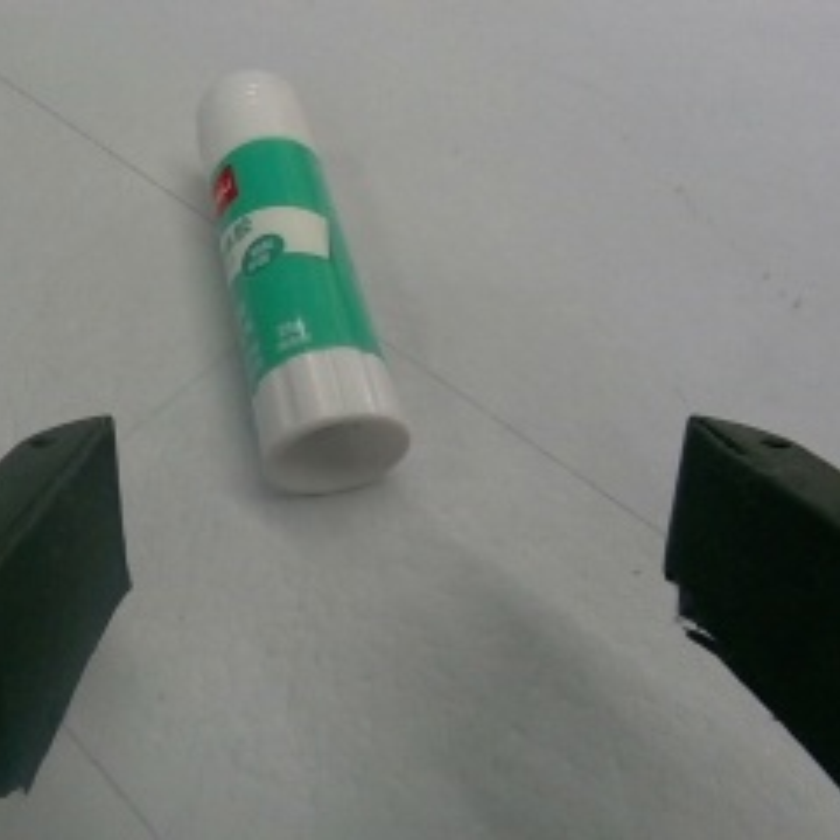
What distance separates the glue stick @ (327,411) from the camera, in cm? 12.4 centimeters.
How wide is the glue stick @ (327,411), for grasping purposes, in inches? 0.9 inches.
